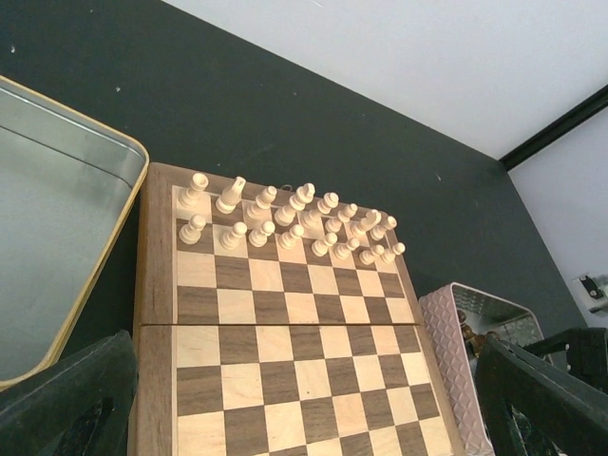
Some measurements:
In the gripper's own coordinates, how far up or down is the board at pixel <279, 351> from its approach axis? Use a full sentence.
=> The up/down move of the end effector in its own frame that lines it up with the board at pixel <279, 351> is 14.1 cm down.
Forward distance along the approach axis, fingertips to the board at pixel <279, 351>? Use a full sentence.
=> The along-axis distance from the fingertips to the board at pixel <279, 351> works out to 15.1 cm.
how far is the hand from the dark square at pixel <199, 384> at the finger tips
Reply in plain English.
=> Distance from the fingertips to the dark square at pixel <199, 384>: 18.3 cm.
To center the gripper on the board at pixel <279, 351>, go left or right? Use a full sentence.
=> Measured against the claw, the board at pixel <279, 351> lies left.
